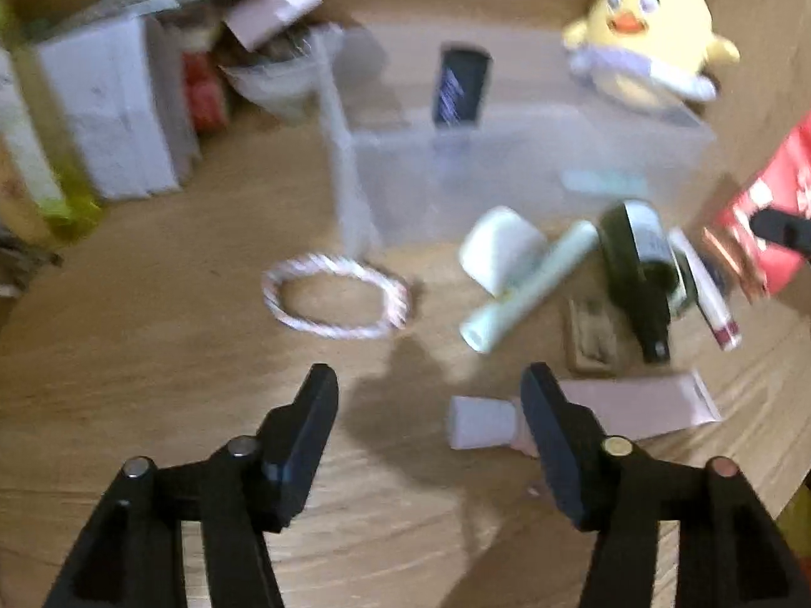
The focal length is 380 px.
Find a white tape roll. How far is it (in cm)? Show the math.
Position in the image: (501, 250)
Edge pixels: (475, 280), (526, 221)
Span in pixels = √((526 − 475)² + (280 − 221)²) = 78 px
True span ≈ 3.8 cm
Distance = focal length × true span ÷ span in pixels = 380 × 3.8 ÷ 78 = 18.5 cm
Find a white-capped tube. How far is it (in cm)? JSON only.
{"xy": [487, 325], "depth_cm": 16.8}
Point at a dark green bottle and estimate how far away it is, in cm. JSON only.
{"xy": [640, 263], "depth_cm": 16.8}
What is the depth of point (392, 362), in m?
0.169
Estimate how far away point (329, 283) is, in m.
0.193
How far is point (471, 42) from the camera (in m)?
0.266
